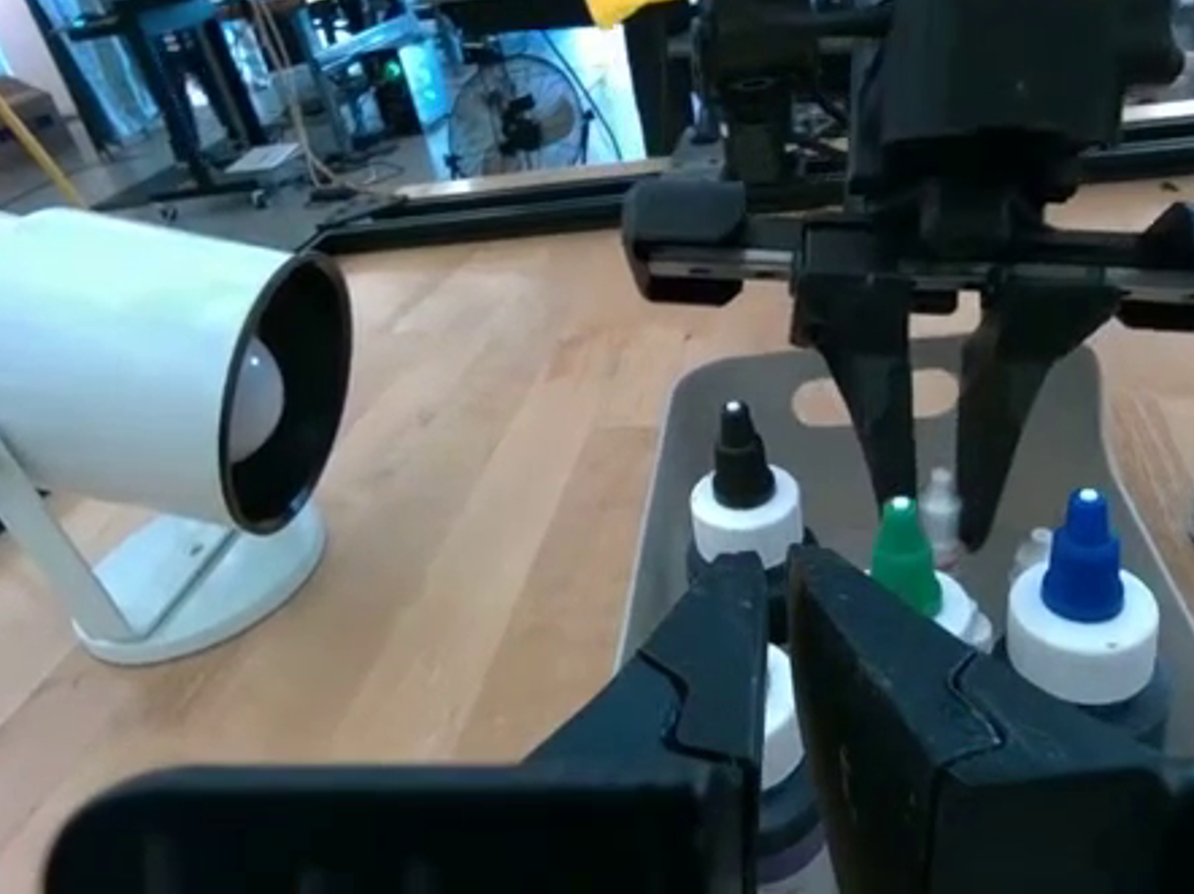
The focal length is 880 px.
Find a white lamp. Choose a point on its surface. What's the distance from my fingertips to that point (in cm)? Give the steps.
Where the fingertips would meet: pixel (766, 569), depth ≈ 11.0 cm
White lamp: pixel (104, 355), depth ≈ 27.9 cm
Ahead = object depth - fingertip depth = 27.9 - 11.0 = 16.9 cm
Right of the fingertips ≈ -19.7 cm
Down from the fingertips ≈ -3.9 cm
Straight-line distance = √(ahead² + right² + down²) = √(16.9² + (-19.7)² + (-3.9)²) = 26.2 cm
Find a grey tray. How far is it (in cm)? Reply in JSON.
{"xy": [1060, 460], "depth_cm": 34.3}
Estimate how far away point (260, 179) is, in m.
3.971
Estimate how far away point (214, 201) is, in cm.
386.9
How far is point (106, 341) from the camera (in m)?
0.280
